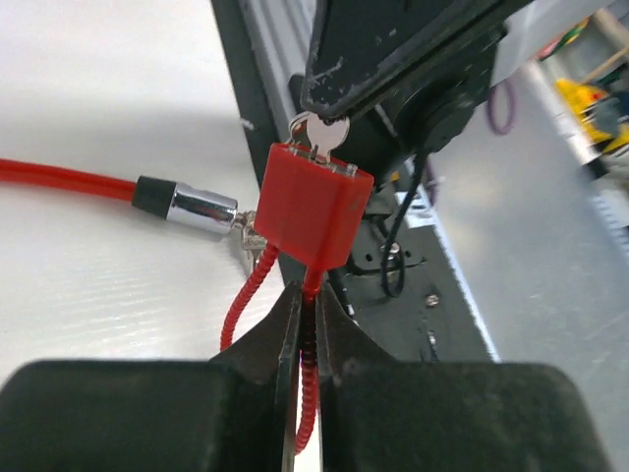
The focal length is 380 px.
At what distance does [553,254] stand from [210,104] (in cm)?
39.7

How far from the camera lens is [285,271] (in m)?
0.280

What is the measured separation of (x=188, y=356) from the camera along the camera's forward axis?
210 millimetres

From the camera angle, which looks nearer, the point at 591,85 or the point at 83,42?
the point at 83,42

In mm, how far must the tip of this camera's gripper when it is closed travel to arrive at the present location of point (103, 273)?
128

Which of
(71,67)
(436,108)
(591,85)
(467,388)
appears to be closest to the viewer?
(467,388)

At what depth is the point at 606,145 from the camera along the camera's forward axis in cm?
270.5

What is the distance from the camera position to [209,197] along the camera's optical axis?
23.7 cm

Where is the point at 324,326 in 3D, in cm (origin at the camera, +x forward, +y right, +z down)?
(9.7, 0.2, 2.2)

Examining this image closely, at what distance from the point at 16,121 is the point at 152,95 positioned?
3.41 inches

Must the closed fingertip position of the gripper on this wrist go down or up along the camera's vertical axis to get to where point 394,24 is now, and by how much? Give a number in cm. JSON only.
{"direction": "up", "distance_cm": 7.2}

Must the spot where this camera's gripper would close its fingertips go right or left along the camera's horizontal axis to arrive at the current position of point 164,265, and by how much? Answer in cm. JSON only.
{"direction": "left", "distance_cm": 8.7}

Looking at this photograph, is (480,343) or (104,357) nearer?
(104,357)

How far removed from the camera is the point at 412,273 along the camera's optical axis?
31.1 cm

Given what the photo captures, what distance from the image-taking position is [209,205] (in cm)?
23.5

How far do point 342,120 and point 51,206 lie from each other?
0.186 metres

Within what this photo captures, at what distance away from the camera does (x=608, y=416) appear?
0.347 metres

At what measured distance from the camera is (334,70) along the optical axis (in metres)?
0.104

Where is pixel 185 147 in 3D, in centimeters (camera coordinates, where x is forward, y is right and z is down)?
(27.0, -9.3, -6.6)

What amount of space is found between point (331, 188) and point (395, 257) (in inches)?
8.13

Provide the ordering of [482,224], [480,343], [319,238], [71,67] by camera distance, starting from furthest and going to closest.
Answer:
[482,224], [480,343], [71,67], [319,238]

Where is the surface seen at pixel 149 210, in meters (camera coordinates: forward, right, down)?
(0.225, -0.099, -0.018)

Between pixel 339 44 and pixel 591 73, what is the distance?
13.976ft

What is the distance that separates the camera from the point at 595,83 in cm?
333.9

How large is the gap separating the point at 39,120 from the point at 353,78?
22.3 centimetres

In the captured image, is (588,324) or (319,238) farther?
(588,324)

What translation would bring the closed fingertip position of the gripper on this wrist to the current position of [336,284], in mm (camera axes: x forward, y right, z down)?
(134, 18, 14)
